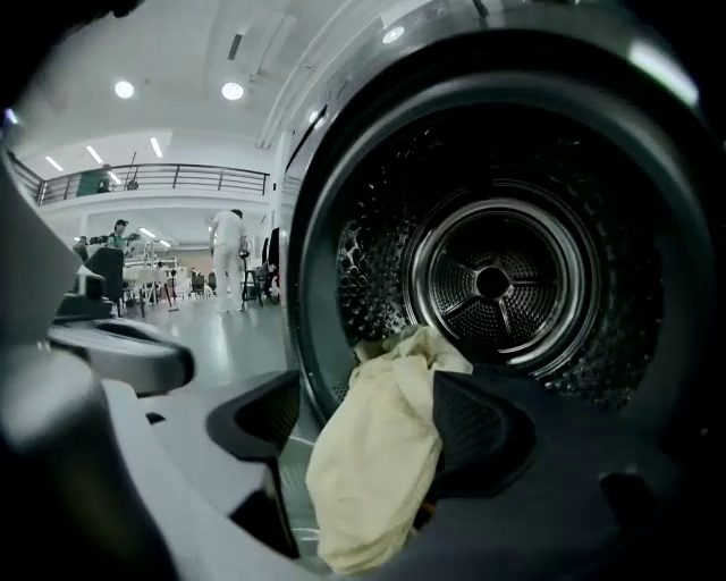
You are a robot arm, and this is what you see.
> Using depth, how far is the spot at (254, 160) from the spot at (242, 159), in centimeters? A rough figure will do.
37 cm.
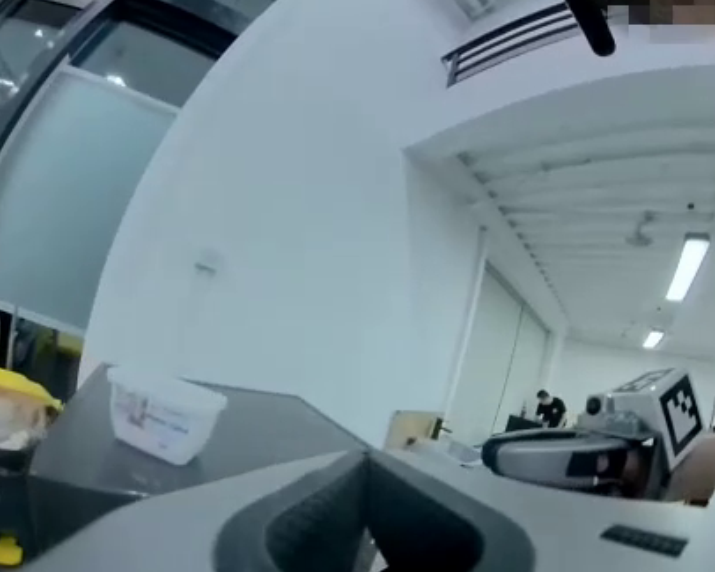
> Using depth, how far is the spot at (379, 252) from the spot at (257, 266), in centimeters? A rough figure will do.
71 cm.
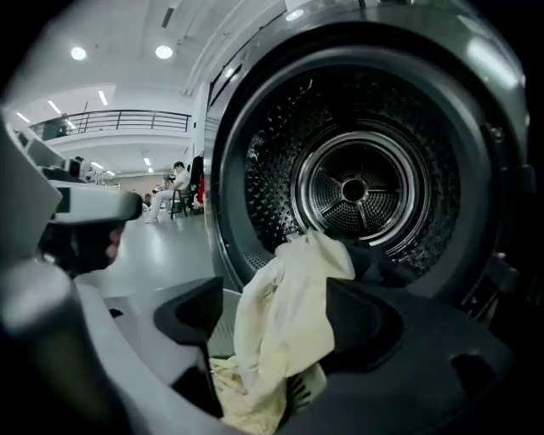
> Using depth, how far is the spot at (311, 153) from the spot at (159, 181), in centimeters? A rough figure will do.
514 cm.
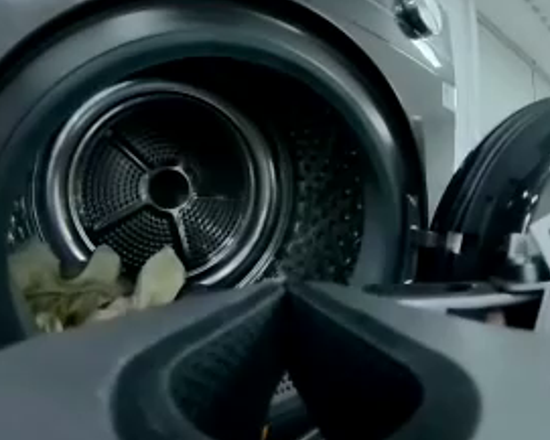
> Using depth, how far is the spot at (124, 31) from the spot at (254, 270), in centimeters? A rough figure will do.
64 cm.
